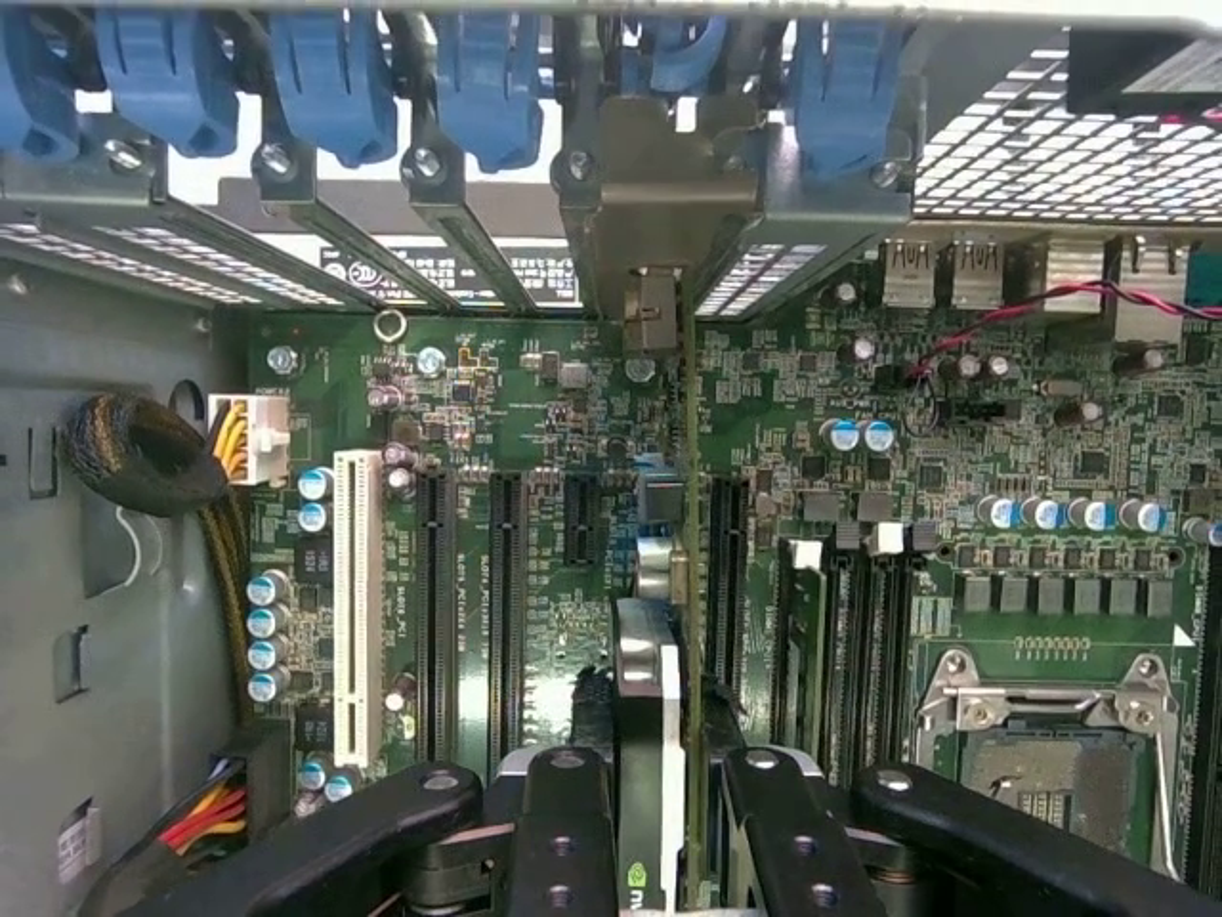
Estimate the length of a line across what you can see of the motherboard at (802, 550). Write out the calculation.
Physical span ≈ 27.1 cm
Edge pixels: (255, 512), (1207, 579)
Span in the image = √((1207 − 255)² + (579 − 512)²) = 954 px
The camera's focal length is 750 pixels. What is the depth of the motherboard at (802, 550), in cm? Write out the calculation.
Distance from the camera = focal length × physical span / span in the image = 750 × 27.1 / 954 = 21.3 cm
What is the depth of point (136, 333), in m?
0.171
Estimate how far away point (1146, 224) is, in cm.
17.0
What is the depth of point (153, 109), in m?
0.088
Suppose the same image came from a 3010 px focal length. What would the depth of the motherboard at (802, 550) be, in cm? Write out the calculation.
Distance from the camera = focal length × physical span / span in the image = 3010 × 27.1 / 954 = 85.5 cm
